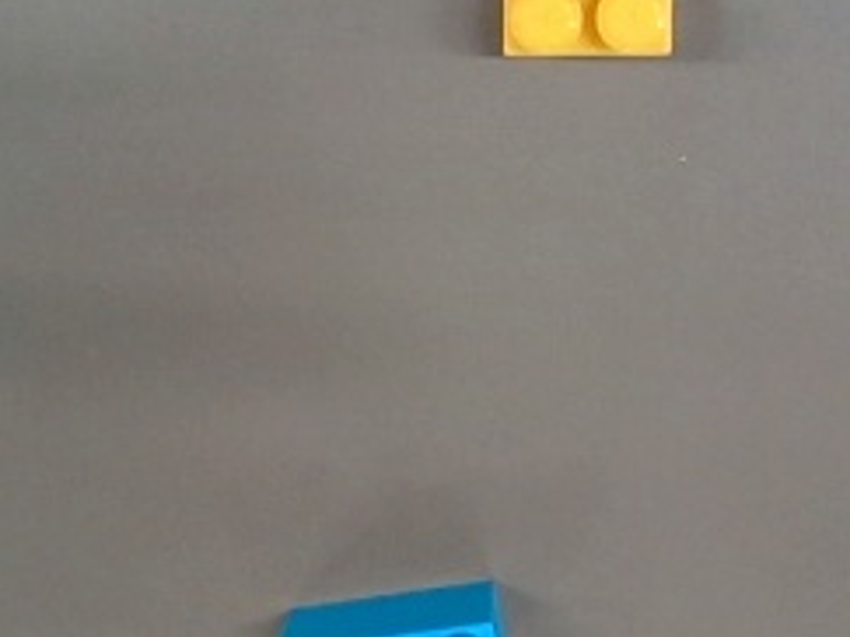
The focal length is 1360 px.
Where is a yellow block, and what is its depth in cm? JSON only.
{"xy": [617, 8], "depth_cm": 49.1}
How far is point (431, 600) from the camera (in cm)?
60.3
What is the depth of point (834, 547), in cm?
59.8
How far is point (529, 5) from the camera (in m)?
0.494
